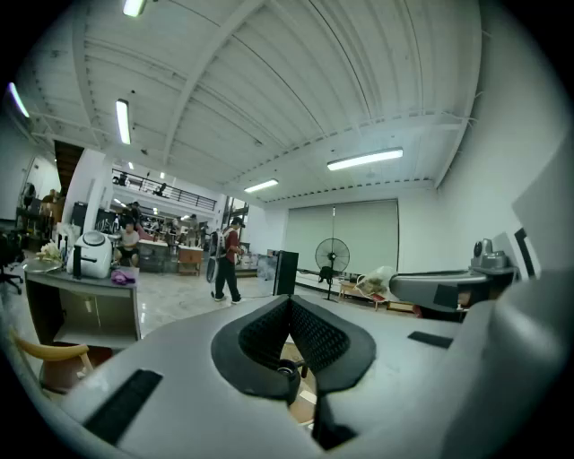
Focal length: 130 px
Query: What is the Euclidean distance between the point at <258, 257> and the point at <216, 187> in metres? Format: JSON
Result: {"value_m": 2.60}
Query: what's the real distance the point at <179, 193> to the point at <379, 263>
Give it in metres. Format: JSON
Result: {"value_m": 7.08}
Query: Length of the straight line joining the point at <288, 191> and the point at <365, 180> in metres? Format: JSON
Result: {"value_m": 2.20}
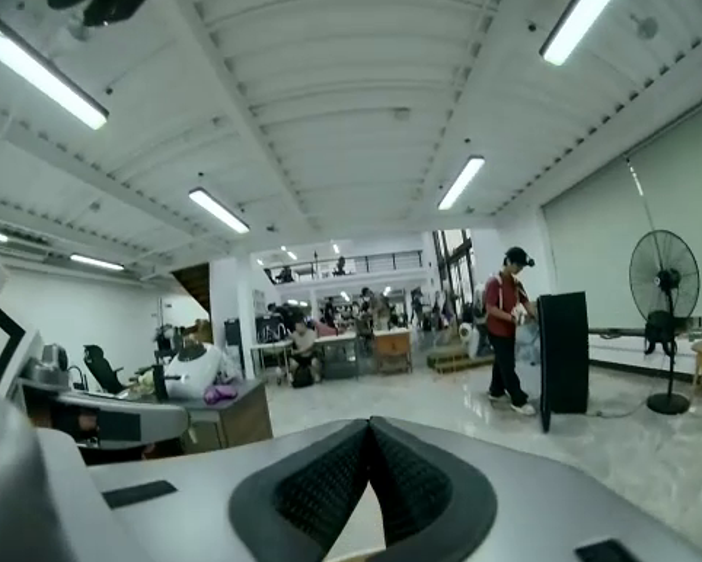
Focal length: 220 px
Query: What is the Euclidean distance between the point at <341, 190> and the point at <527, 371> in metres? Format: JSON
Result: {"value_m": 3.63}
Query: what's the real distance the point at <341, 248> to the point at <407, 293>
Give it in metres. Format: JSON
Result: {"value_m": 1.81}
Query: Length of the straight line joining the point at <507, 217> and the point at <511, 382> in metres? Format: JSON
Result: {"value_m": 3.27}
